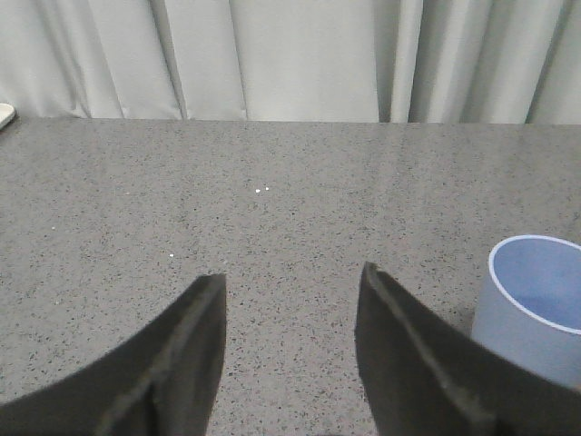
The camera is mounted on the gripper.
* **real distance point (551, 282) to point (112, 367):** 30.8 cm.
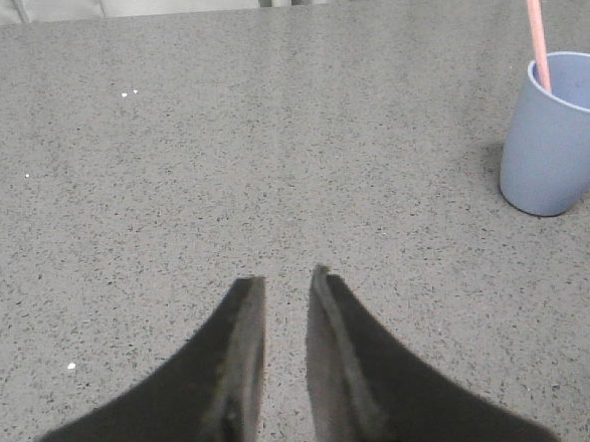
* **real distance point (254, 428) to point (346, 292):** 3.2 cm.
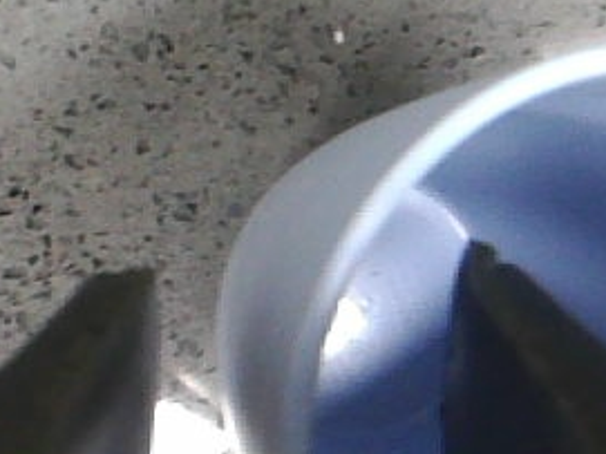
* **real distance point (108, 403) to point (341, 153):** 6.0 cm.
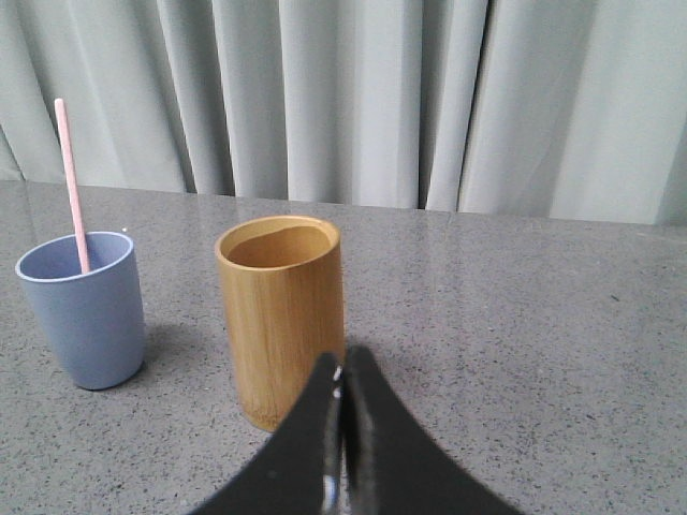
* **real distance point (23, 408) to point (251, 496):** 40.7 cm.
